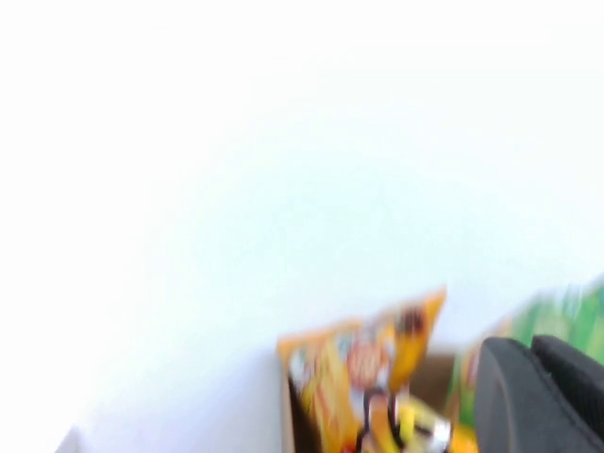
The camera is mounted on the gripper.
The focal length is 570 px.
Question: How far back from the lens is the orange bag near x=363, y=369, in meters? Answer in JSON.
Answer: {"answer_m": 0.461}

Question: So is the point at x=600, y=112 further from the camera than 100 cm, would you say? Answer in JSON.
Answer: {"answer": false}

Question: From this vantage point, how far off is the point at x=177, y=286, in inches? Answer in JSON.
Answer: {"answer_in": 23.6}

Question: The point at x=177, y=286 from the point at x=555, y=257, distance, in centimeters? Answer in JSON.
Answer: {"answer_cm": 40.2}

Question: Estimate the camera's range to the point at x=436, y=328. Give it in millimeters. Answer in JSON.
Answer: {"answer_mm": 623}

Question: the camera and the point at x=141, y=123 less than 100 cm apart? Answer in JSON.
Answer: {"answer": true}

